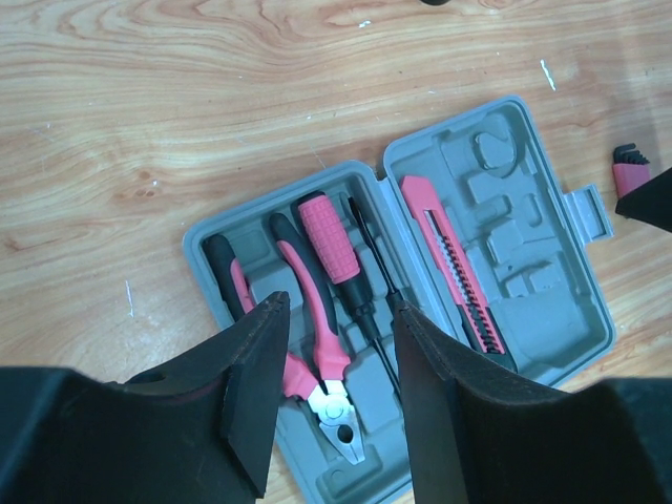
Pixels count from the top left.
1. Seen by the camera, which item is not farther left, the pink cutter at (x=453, y=277) or the pink-and-black screwdriver at (x=334, y=247)?
The pink cutter.
2. In the camera's view, which way would the pink-and-black screwdriver at (x=334, y=247) need to slide to line up with the pink cutter at (x=453, y=277): right or left?
Right.
